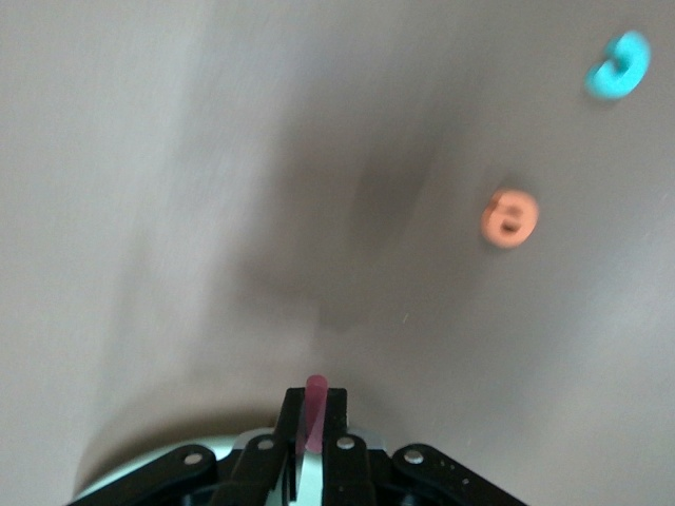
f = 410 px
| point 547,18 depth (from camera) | 7.1in |
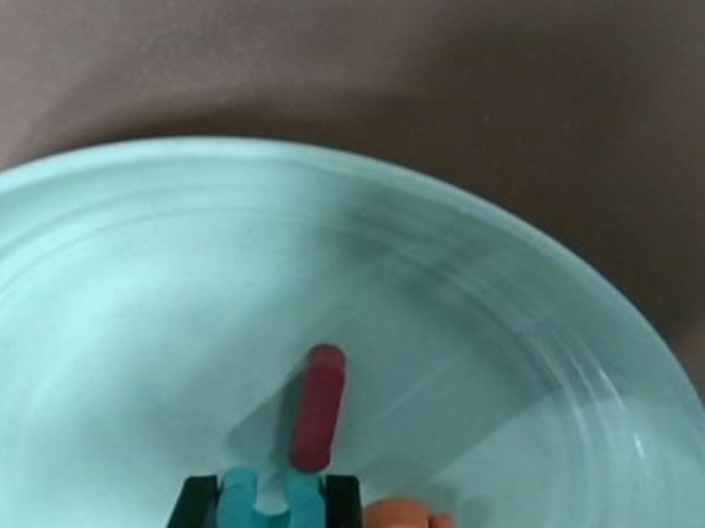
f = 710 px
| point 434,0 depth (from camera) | 4.8in |
